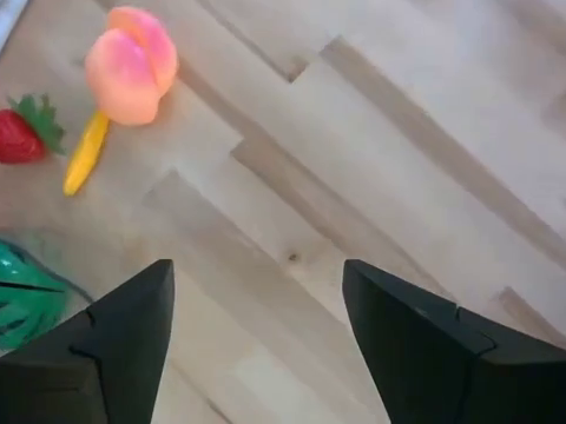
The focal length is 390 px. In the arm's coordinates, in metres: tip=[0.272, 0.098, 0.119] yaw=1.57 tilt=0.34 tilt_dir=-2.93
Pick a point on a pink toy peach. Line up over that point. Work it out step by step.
Pink toy peach: pixel (132, 65)
Where the gripper would land: (266, 234)
Error right in the image ~ -0.071 m
Error up in the image ~ 0.092 m
Image right, in the arm's axes = (cos(yaw), sin(yaw)) = (cos(1.57), sin(1.57)) = (0.001, 1.000)
Image up, in the arm's axes = (-sin(yaw), cos(yaw)) = (-1.000, 0.001)
Move = error right * image right + error up * image up = -0.071 * (0.001, 1.000) + 0.092 * (-1.000, 0.001) = (-0.092, -0.071) m
New position = tip + move = (0.272, 0.098) + (-0.092, -0.071) = (0.180, 0.027) m
Length of the move = sqrt((-0.092)**2 + (-0.071)**2) = 0.116 m
Lined up before moving (within 0.02 m)? 0.116 >= 0.02, so no
